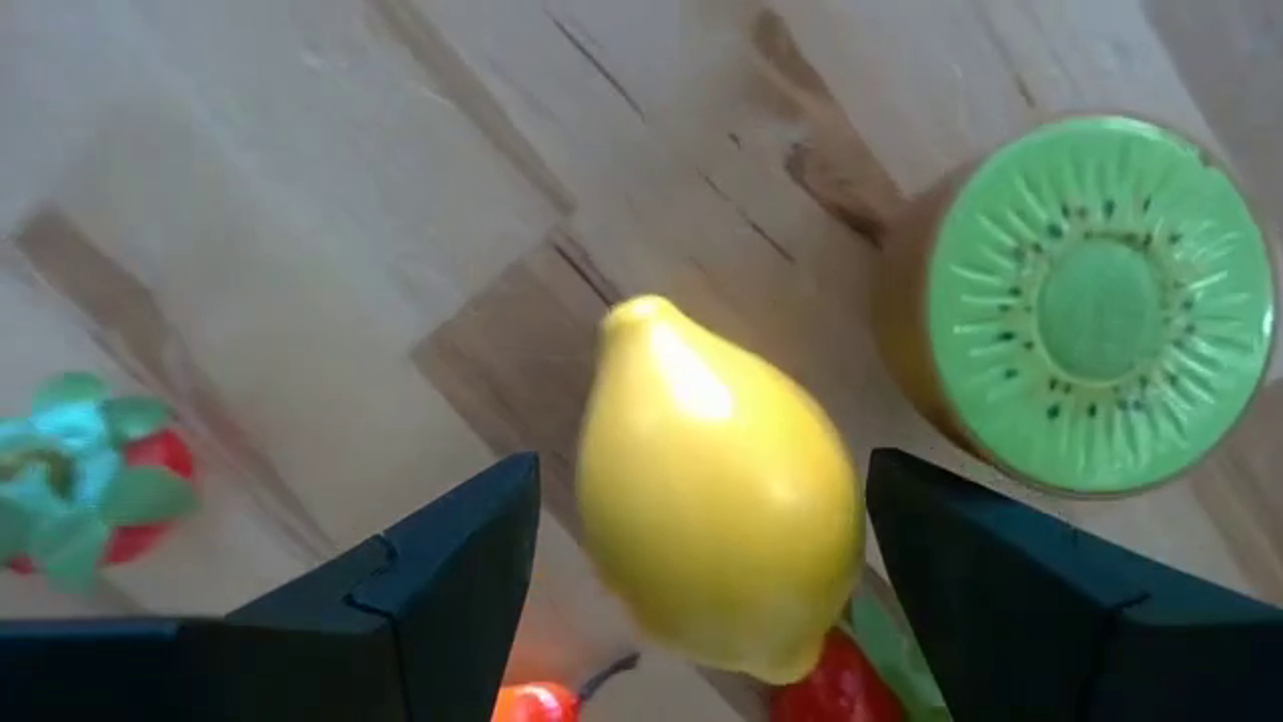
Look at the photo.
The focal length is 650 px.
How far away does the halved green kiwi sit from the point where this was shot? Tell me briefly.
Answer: 8.0 centimeters.
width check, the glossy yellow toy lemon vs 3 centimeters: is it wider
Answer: yes
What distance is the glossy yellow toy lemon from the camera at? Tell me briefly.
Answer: Roughly 8.2 centimeters from the viewpoint.
